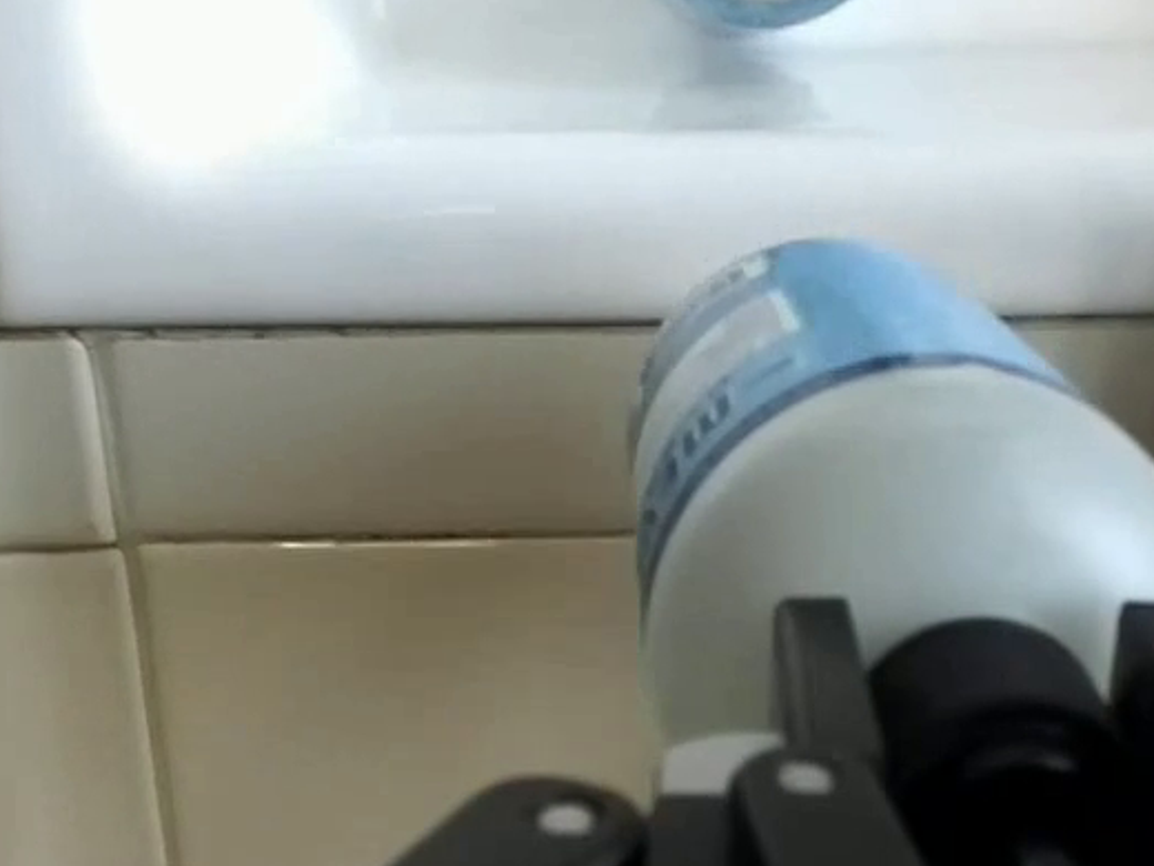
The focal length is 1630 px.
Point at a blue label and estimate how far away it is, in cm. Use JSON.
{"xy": [824, 314], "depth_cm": 20.9}
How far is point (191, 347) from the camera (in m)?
0.33
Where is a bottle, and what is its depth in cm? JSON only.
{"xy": [884, 465], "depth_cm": 17.7}
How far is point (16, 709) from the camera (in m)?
0.35
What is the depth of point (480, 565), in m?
0.34
